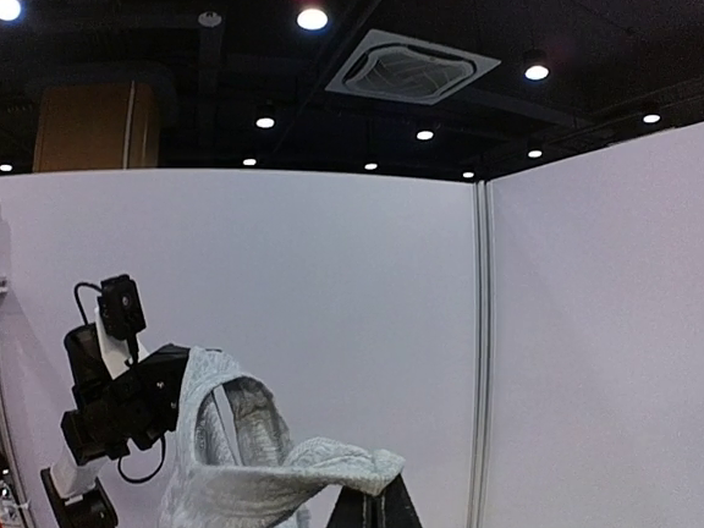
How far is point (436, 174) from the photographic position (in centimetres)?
425.5

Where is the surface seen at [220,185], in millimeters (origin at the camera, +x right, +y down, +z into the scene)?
(-242, -144, 733)

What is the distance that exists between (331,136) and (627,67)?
106.92 inches

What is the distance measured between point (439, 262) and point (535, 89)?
294.6 cm

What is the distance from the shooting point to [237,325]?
2.425 feet

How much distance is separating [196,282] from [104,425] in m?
0.39

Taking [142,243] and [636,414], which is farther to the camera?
[142,243]

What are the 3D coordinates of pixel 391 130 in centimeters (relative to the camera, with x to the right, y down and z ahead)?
(35.9, -123.1, 369.9)

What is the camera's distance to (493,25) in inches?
94.00

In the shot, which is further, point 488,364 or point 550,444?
point 488,364

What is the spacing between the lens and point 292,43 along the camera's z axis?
8.442 ft

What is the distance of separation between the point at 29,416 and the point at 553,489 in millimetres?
1027

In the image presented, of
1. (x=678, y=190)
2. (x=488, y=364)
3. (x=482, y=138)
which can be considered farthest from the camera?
(x=482, y=138)

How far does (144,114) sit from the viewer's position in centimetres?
240.1

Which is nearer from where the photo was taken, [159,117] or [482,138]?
[159,117]

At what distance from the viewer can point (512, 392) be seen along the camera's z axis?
2.696 feet

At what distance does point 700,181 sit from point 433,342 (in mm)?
613

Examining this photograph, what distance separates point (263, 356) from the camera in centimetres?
75.3

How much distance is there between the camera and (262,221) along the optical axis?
2.491 feet

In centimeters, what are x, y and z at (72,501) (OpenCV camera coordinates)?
(-43.6, 36.3, 47.2)

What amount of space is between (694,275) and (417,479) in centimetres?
71.1

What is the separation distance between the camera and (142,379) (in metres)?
0.32

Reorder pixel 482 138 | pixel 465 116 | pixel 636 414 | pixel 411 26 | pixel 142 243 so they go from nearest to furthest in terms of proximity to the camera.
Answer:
pixel 636 414 < pixel 142 243 < pixel 411 26 < pixel 465 116 < pixel 482 138
